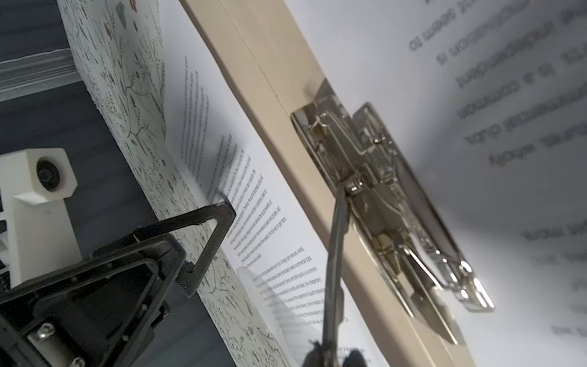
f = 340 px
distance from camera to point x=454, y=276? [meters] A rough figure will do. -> 0.10 meters.
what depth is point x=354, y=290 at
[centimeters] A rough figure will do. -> 16 centimeters.
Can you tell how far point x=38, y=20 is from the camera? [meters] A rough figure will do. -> 0.65 meters.
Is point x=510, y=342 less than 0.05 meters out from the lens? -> Nope.
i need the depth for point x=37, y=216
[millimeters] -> 234 millimeters.
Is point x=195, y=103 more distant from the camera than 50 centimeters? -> Nope.
